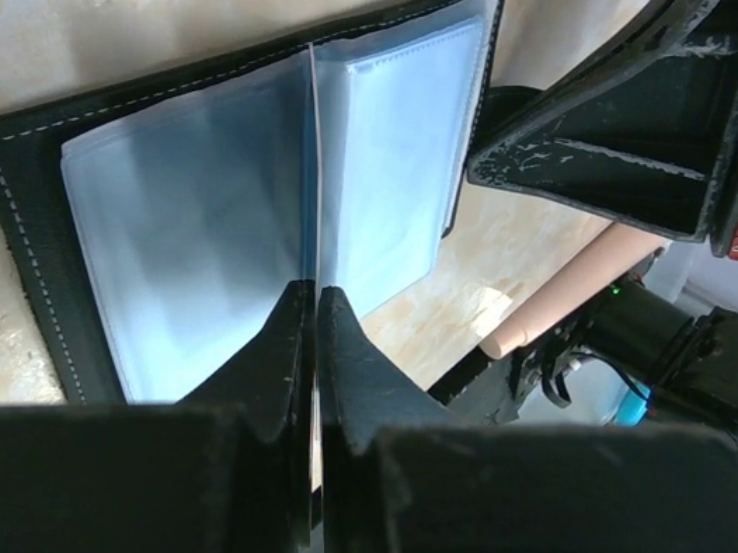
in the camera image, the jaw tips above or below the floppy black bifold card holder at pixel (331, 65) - below
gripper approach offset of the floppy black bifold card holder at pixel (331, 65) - 1.6 in
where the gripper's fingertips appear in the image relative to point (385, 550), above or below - above
